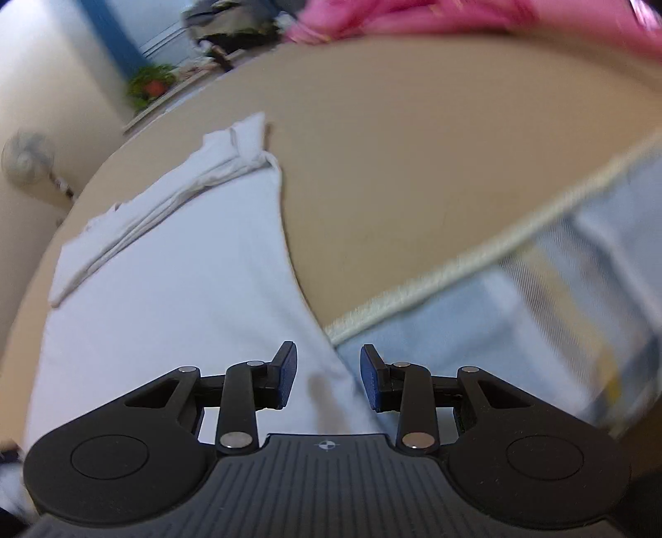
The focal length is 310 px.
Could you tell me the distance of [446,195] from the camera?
248 mm

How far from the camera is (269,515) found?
40 millimetres

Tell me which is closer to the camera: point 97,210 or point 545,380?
point 545,380

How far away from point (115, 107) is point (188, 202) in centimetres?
223.7

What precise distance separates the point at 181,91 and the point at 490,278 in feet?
7.82

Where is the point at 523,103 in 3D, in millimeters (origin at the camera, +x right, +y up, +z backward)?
(256, 228, -296)

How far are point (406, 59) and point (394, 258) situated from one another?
555 millimetres

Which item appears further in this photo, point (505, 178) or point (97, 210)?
point (97, 210)

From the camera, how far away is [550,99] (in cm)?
28.7

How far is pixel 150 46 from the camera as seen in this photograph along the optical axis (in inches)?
71.93

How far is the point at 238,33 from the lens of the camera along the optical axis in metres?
1.65

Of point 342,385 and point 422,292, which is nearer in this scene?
point 342,385

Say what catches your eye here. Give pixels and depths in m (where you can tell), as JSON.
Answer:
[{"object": "fan", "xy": [29, 159]}, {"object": "potted plant", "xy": [151, 84], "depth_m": 1.861}]

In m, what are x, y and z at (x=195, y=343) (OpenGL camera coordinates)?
(-0.115, -0.057, -0.246)

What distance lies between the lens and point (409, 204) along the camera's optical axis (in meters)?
0.26

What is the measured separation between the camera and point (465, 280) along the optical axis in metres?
0.19

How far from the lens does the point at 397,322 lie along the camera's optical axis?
191 mm

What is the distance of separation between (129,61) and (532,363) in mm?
3189
